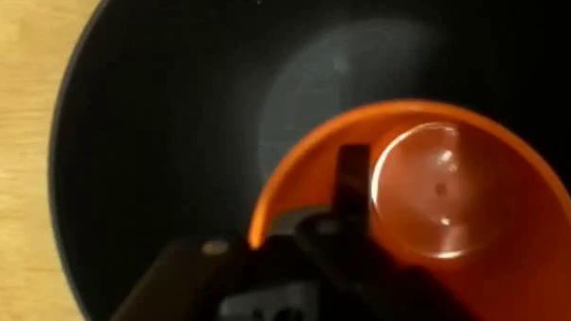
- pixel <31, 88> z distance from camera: 0.269 metres
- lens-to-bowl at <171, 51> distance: 0.213 metres
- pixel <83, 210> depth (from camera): 0.206 metres
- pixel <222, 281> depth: 0.110 metres
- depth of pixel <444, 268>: 0.214 metres
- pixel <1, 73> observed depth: 0.271 metres
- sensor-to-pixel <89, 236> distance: 0.208 metres
